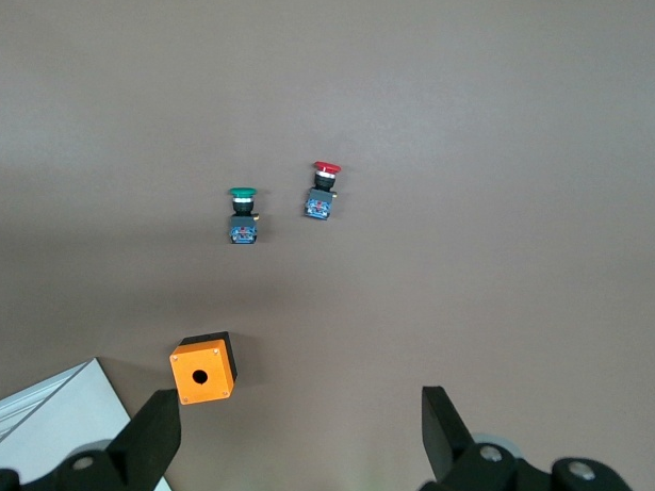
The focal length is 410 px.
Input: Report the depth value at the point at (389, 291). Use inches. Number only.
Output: 25.0
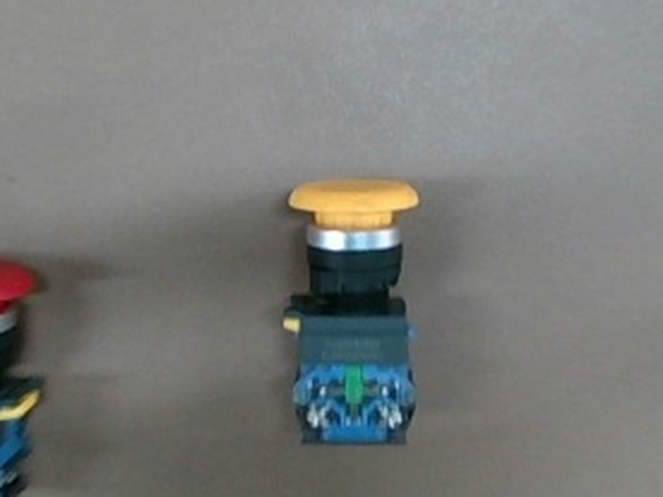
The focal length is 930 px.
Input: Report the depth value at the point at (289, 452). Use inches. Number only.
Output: 12.5
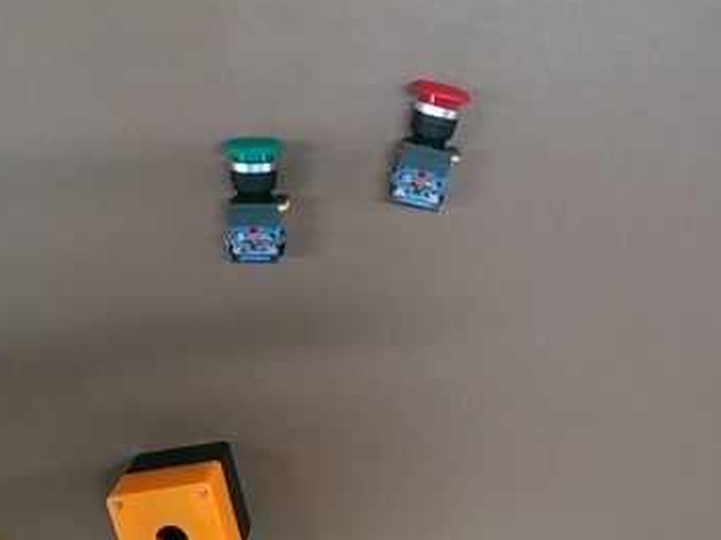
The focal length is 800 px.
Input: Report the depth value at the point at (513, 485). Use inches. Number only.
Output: 23.2
